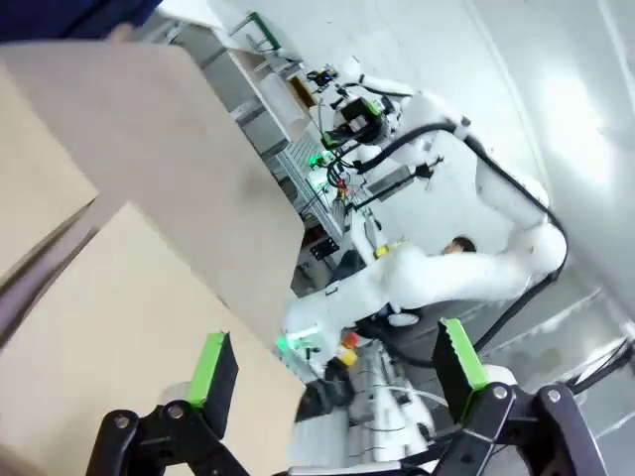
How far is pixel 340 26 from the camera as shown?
277.9 cm

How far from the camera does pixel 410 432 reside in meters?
1.05

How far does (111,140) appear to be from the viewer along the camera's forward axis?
16.68 inches

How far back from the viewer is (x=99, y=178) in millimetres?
379

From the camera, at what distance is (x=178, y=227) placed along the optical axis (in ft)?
1.58

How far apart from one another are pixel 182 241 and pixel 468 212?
10.984 feet

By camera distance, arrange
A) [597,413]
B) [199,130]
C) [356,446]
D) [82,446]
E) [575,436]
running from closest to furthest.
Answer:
[575,436]
[82,446]
[199,130]
[356,446]
[597,413]

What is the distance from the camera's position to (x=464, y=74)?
292.3cm

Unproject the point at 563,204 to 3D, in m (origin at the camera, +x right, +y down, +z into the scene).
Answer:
(2.629, -0.413, 3.219)

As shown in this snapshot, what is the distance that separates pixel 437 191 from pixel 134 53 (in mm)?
3091

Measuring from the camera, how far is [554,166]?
10.018 feet

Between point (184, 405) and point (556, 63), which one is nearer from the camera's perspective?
point (184, 405)

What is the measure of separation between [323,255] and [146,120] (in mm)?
1452

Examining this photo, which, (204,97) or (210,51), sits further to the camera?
(210,51)

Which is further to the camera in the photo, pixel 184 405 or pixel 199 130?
pixel 199 130

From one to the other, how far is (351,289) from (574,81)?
262.8 cm

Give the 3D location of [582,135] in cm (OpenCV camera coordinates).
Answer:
(221.6, -90.3, 233.1)

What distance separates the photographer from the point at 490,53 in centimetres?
279.1

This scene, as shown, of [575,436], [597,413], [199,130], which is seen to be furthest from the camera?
[597,413]

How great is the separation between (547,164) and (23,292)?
404.4cm

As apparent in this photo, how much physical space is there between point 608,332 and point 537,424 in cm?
296.7

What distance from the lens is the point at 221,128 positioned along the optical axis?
765mm

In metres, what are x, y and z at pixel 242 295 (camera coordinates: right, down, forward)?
(-0.119, 0.082, 0.556)
